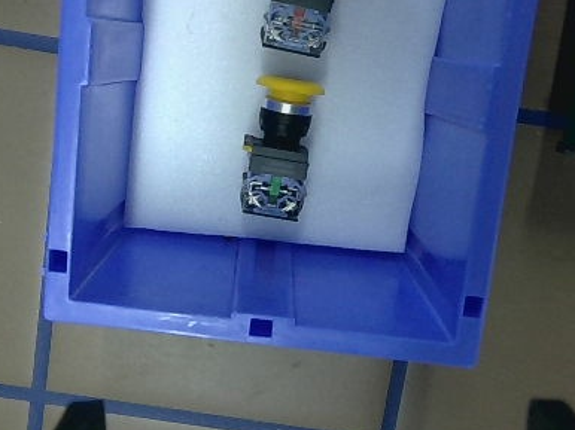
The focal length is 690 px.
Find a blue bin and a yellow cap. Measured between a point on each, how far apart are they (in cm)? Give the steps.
Blue bin: pixel (411, 304), depth ≈ 36.6 cm
Yellow cap: pixel (286, 90), depth ≈ 37.6 cm
Offset in the image plane ≈ 13.2 cm
Depth offset = 37.6 − 36.6 = 1.0 cm
Straight-line distance = √(offset in the image plane² + depth offset²) = √(13.2² + 1.0²) = 13.2 cm
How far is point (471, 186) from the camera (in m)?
0.33
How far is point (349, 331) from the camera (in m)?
0.34
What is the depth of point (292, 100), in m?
0.38
